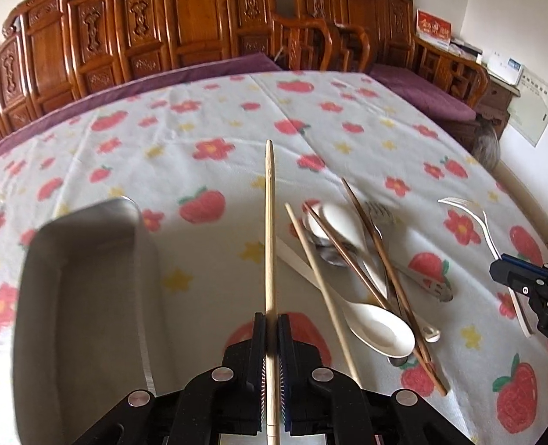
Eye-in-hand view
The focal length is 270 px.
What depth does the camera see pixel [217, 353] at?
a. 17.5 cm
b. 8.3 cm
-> a
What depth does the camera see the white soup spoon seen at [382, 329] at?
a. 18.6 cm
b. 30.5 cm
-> a
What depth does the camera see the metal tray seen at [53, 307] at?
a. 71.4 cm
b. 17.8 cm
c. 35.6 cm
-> b
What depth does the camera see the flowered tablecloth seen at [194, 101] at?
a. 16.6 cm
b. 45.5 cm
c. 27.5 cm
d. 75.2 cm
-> b
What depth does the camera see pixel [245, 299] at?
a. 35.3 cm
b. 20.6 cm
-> b
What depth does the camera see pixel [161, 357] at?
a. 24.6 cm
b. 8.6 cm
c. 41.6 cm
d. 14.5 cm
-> d
